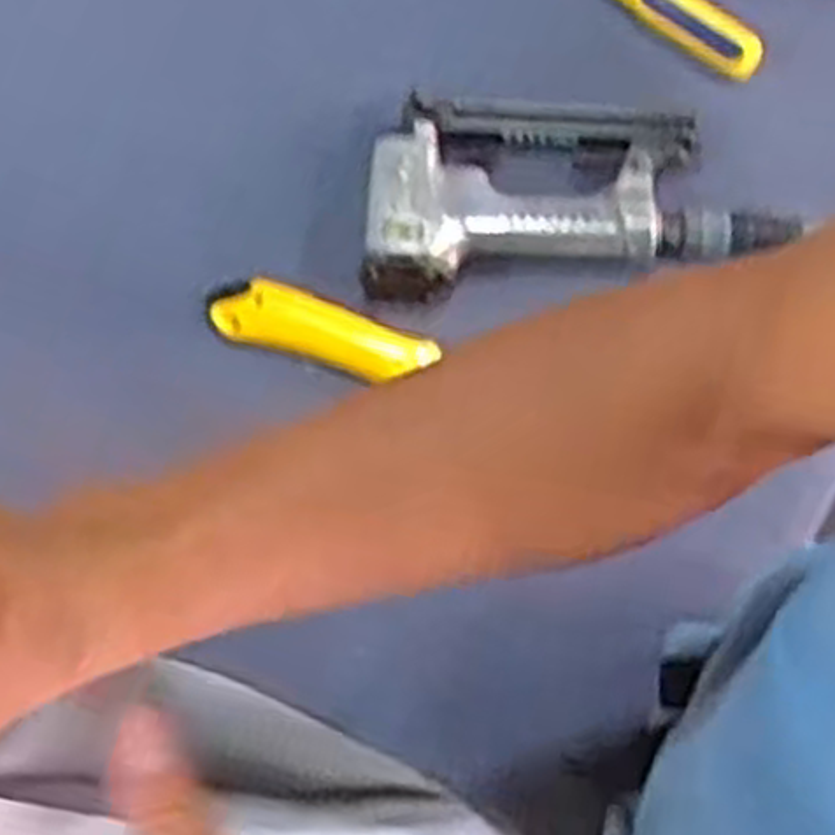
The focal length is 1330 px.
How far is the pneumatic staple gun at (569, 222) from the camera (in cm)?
78.1
